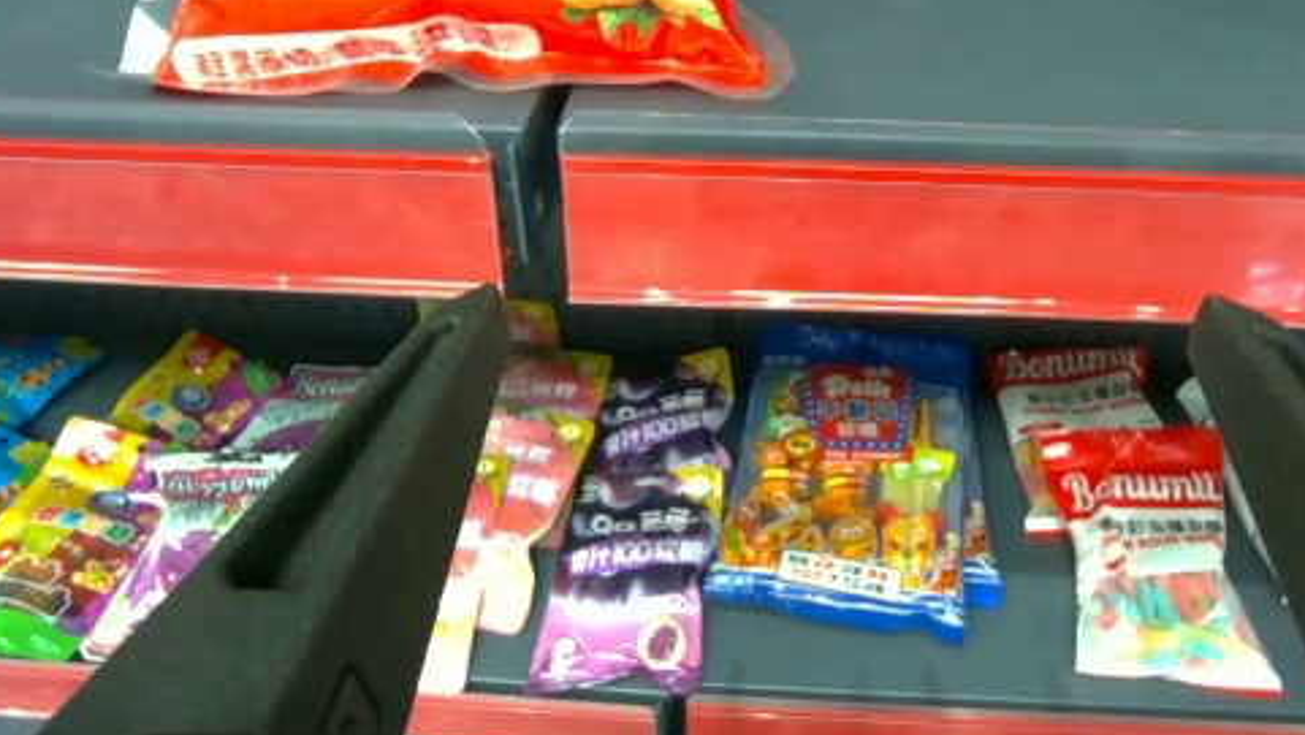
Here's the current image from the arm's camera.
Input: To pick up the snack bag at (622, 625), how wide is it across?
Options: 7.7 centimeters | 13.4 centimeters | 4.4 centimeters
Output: 7.7 centimeters
